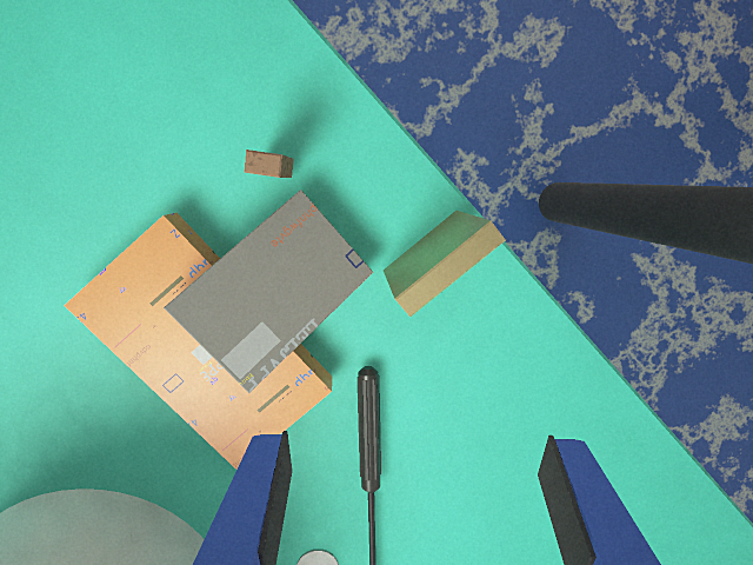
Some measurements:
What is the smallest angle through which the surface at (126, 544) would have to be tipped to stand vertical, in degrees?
2
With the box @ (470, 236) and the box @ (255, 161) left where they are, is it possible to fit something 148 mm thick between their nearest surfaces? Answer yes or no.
no
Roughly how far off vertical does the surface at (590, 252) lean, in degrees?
90
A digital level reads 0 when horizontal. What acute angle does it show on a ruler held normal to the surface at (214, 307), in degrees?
69
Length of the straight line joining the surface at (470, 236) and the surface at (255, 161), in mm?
94
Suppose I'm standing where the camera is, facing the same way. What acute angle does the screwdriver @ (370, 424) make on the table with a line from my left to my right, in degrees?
89
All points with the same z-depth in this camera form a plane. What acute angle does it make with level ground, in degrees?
12
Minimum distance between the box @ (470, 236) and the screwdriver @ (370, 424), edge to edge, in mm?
47
